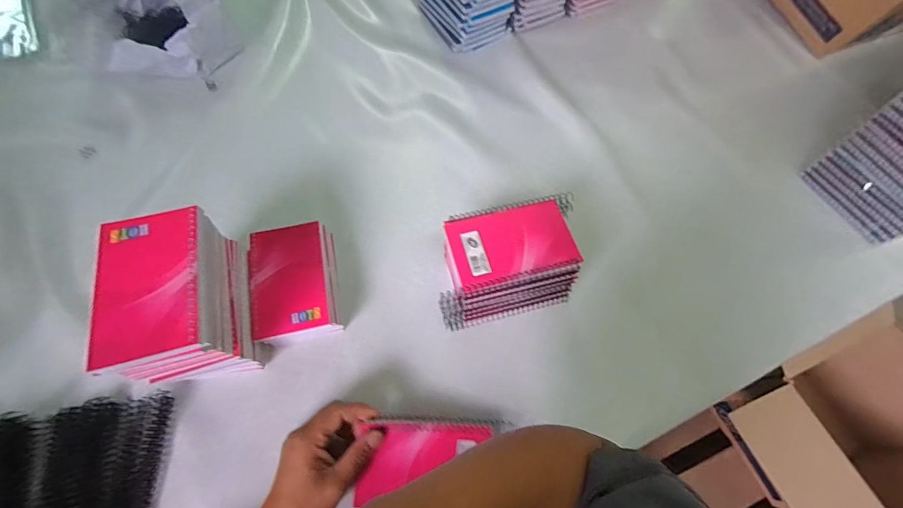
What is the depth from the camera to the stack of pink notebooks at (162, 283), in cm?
38.9
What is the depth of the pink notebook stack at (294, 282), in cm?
45.7
